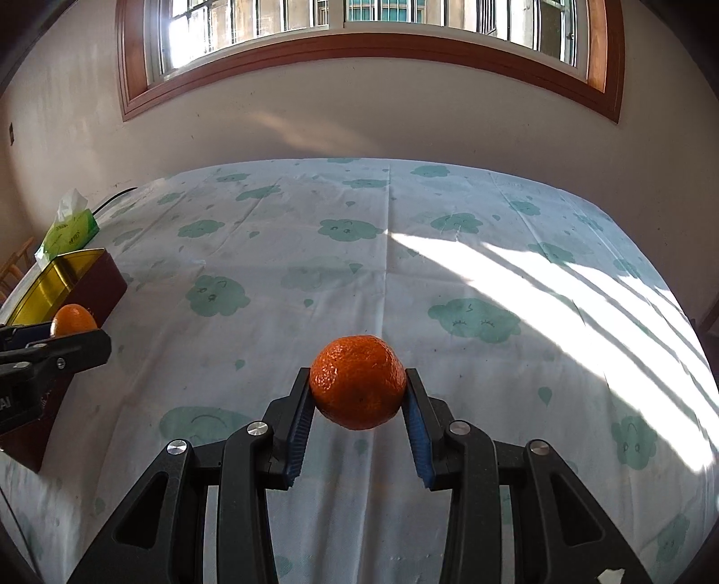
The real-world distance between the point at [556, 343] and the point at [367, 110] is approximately 63 cm.
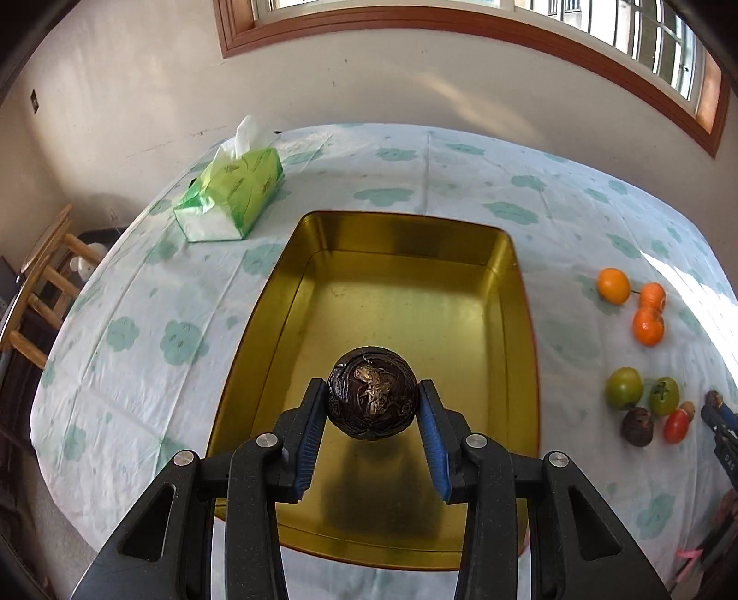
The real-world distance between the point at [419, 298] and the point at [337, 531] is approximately 18 cm.
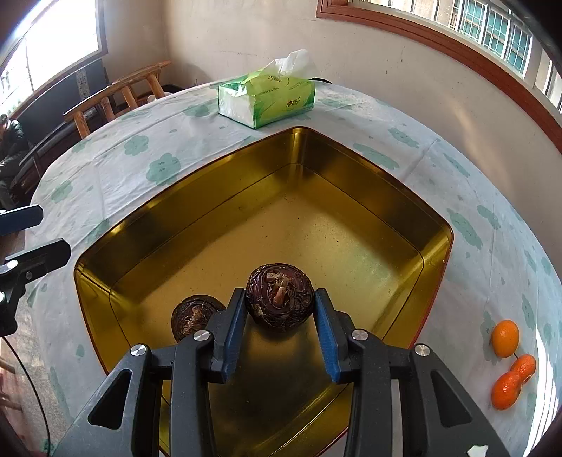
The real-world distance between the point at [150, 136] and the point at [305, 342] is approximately 34 cm.
